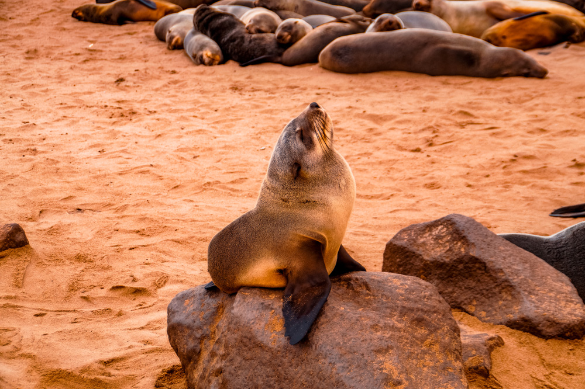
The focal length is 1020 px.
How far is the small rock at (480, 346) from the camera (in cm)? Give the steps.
Opposite edges: (458, 325), (503, 341)
Actual span ≈ 24.0 cm
Span in pixels = sqrt((503 - 458)^2 + (341 - 325)^2) = 48 px
Depth = focal length * actual span / span in pixels = 1020 * 24.0 / 48 = 510.0 cm
